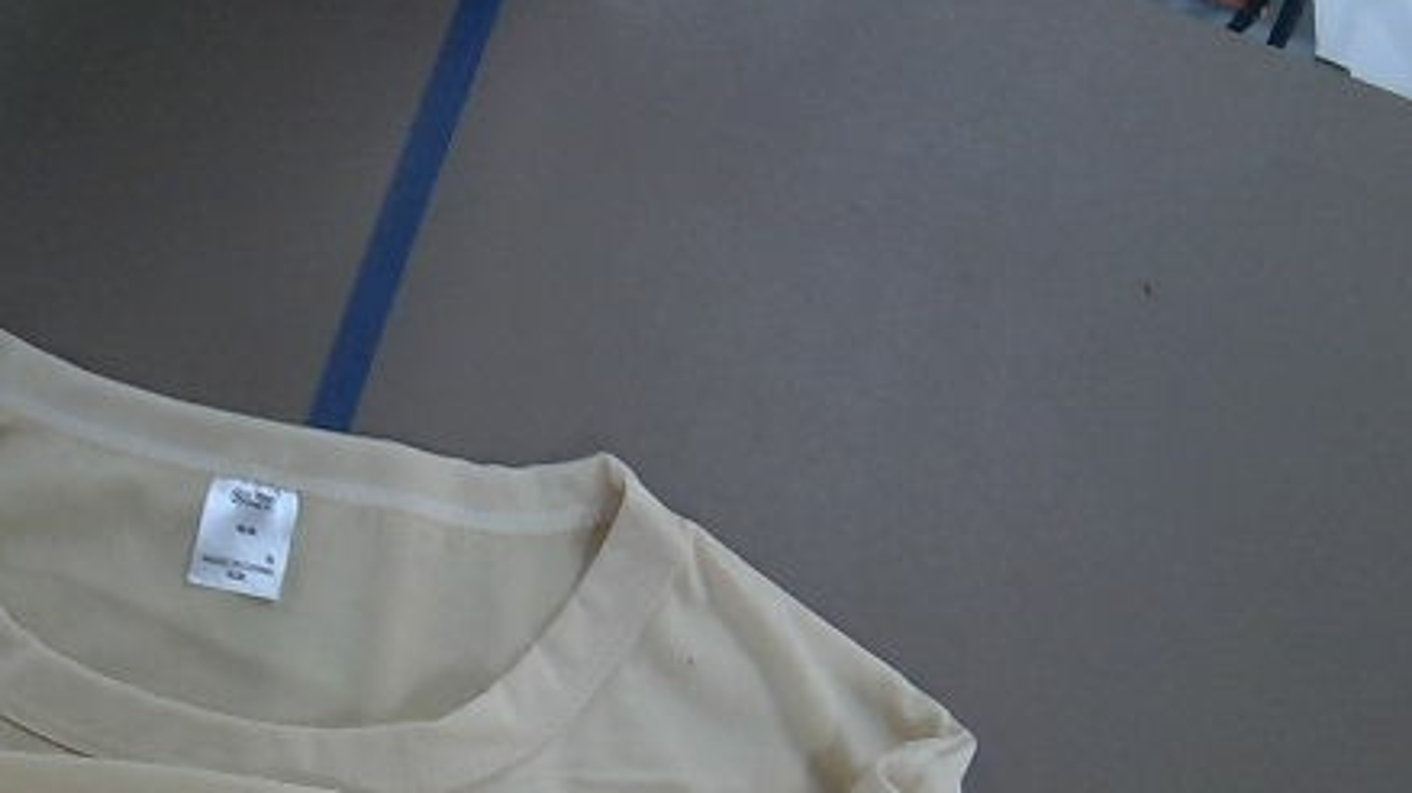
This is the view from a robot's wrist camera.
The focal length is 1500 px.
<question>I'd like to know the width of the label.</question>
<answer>The width across the label works out to 0.020 metres.</answer>
